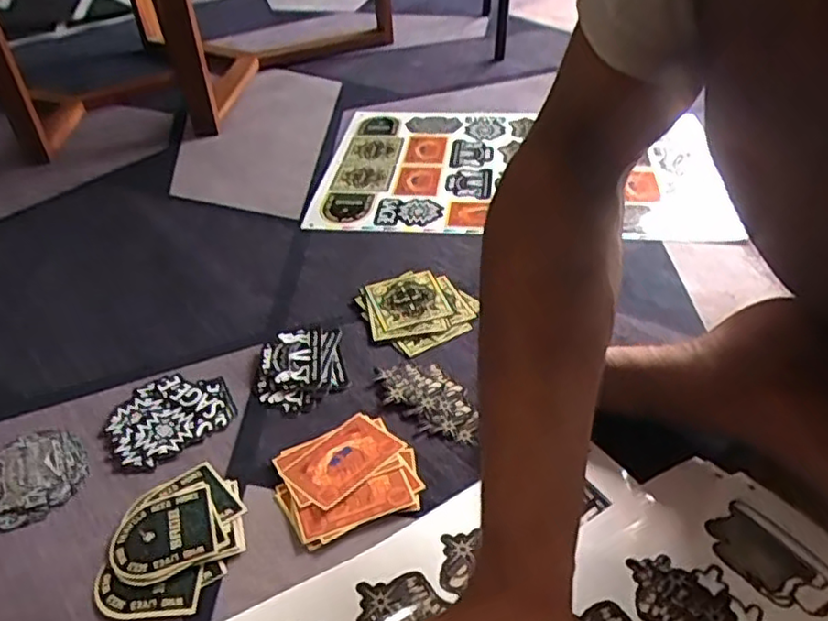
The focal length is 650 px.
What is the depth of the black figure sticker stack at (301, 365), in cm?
56.1
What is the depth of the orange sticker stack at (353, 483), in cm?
47.2
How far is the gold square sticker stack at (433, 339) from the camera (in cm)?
61.3
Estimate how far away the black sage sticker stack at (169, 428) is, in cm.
52.5
